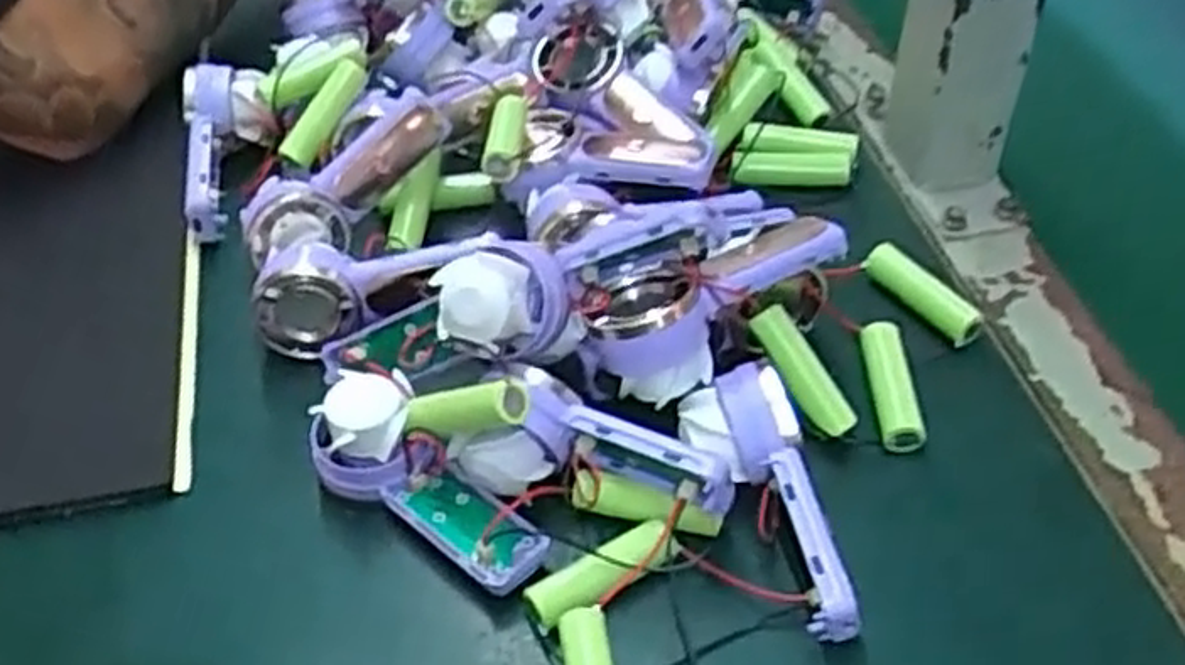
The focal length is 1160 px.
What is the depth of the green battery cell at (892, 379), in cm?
41.0
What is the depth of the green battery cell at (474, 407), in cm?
37.0
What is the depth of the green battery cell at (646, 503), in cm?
37.8
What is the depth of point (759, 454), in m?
0.35
